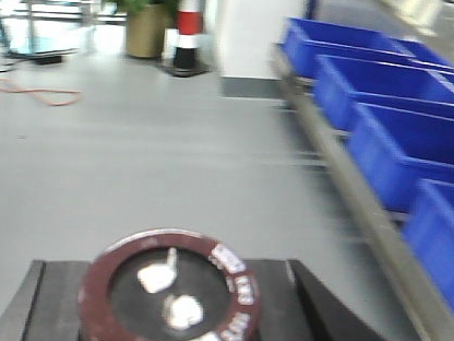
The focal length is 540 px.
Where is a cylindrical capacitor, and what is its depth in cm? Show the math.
Position in the image: (168, 298)
Edges: (81, 331), (254, 331)
Size in pixels = 254 − 81 = 173 px
Real size ≈ 3.0 cm
Distance = focal length × real size ÷ size in pixels = 540 × 3.0 ÷ 173 = 9.4 cm
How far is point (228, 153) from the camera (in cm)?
231.3
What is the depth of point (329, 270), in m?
1.74
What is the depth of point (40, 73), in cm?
291.6
